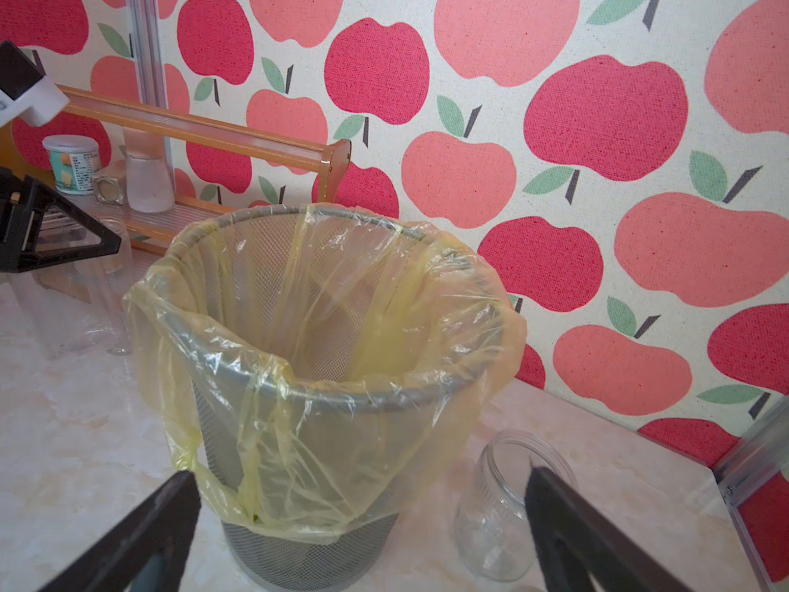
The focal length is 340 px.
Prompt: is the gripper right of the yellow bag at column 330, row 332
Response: Yep

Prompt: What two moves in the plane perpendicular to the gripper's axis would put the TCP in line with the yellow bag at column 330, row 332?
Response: Left: 0.033m and down: 0.114m

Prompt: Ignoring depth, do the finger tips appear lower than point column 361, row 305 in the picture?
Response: Yep

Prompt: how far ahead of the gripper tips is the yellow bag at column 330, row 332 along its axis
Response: Roughly 0.257m

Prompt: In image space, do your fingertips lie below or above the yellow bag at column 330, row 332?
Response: Below

